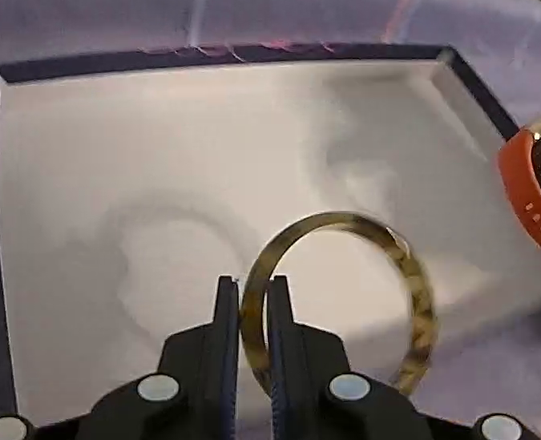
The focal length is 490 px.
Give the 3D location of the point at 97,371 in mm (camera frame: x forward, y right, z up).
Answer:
(176, -66, -60)

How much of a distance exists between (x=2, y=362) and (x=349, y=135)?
219mm

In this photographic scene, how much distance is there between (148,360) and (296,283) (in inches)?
2.94

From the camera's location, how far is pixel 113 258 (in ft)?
0.672

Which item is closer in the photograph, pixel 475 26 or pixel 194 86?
pixel 194 86

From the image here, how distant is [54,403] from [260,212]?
129 millimetres

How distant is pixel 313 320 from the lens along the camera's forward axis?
214mm

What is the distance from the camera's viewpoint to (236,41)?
13.48 inches

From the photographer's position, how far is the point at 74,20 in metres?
0.287

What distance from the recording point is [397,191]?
26.9cm

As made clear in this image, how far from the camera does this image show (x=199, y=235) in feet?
0.729

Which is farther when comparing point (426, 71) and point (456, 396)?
point (426, 71)

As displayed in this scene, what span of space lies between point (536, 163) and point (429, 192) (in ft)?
0.324

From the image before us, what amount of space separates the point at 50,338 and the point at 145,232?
0.065 meters

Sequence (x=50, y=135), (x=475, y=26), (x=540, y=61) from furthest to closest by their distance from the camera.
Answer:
(x=540, y=61) → (x=475, y=26) → (x=50, y=135)

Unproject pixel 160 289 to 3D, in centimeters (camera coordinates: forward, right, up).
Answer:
(20.3, -4.6, -3.0)

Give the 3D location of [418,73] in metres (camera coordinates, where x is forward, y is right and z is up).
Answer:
(0.331, 0.107, 0.103)

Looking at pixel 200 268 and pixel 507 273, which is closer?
pixel 200 268

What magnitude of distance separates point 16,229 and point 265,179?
12.5 centimetres

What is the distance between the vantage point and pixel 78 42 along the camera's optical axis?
0.978 feet

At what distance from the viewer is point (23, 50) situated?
28.7 cm

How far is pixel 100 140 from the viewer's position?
23.6cm

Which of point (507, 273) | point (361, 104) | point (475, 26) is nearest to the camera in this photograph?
point (507, 273)
